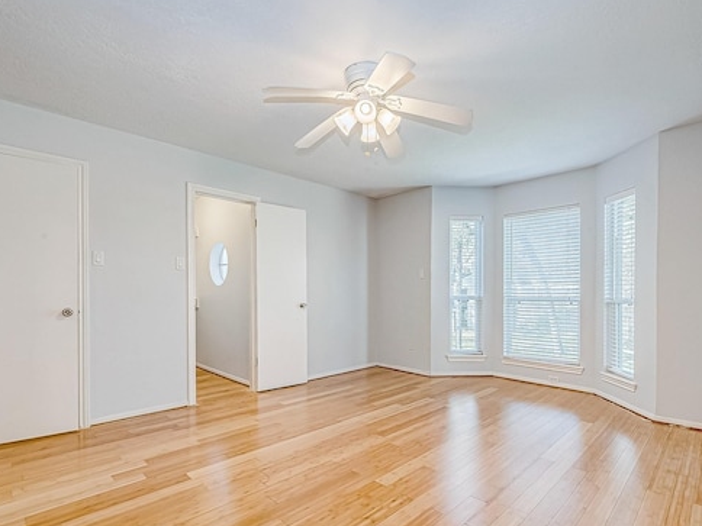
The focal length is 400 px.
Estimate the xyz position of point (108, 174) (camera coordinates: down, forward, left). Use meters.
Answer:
(-0.74, 3.39, 2.01)

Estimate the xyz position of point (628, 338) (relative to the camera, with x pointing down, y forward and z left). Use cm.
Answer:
(72, 378, -267)

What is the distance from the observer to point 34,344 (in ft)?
9.93

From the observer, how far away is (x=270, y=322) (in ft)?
14.9

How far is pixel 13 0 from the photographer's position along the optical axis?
6.12 ft

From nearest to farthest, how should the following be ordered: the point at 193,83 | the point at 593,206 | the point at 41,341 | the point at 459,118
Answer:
the point at 459,118
the point at 193,83
the point at 41,341
the point at 593,206

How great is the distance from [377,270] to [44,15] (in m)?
4.47

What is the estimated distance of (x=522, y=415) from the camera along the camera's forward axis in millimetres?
3529

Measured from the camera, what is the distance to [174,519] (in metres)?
2.01

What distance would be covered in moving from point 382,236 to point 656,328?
3.39m

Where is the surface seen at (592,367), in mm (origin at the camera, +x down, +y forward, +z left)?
(1122, 4264, -2607)

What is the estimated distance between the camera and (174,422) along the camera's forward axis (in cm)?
340

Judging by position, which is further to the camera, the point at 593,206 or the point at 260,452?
the point at 593,206

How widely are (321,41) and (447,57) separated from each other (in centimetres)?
70

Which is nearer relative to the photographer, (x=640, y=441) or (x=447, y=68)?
(x=447, y=68)

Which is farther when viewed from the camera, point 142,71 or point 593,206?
point 593,206

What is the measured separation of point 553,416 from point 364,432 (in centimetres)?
170

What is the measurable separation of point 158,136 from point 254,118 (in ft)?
3.48

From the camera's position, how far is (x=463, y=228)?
523 cm

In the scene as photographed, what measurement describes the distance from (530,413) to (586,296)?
61.6 inches

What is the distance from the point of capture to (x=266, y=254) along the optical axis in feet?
14.9

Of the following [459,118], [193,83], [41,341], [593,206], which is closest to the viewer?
[459,118]

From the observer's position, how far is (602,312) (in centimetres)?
408
